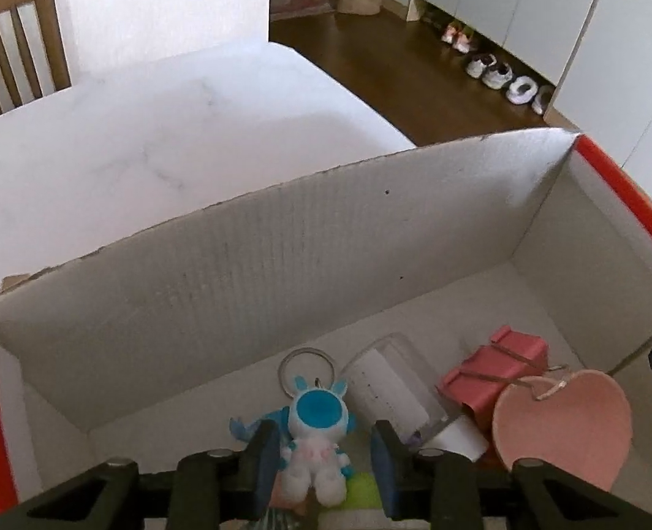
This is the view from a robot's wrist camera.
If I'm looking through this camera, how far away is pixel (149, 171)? The camera is 323 mm from pixel (149, 171).
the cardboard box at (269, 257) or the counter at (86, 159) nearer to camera That would be the cardboard box.
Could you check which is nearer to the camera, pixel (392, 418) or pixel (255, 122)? pixel (392, 418)
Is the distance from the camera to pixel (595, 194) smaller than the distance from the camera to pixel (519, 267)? Yes.
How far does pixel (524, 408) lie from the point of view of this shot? About 186 mm.
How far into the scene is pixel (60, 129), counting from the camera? Depth: 349 mm.
